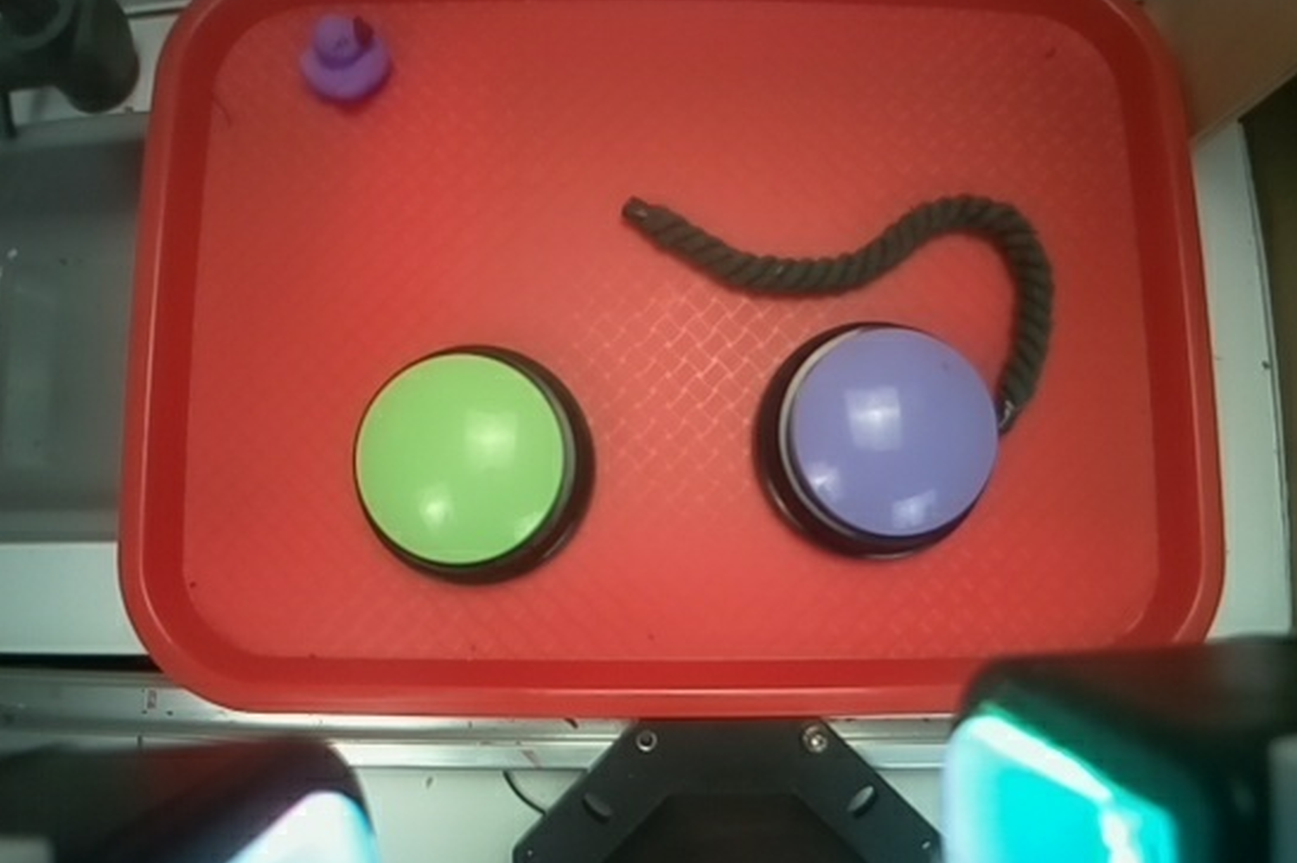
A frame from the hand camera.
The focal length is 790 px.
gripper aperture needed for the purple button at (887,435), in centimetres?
7.4 centimetres
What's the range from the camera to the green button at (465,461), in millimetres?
256 millimetres
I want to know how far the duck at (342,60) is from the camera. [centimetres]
28.3 centimetres
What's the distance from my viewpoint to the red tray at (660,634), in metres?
0.287 metres
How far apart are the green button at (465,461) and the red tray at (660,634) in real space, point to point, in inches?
3.7 inches
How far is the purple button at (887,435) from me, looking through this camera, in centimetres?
25.7 centimetres
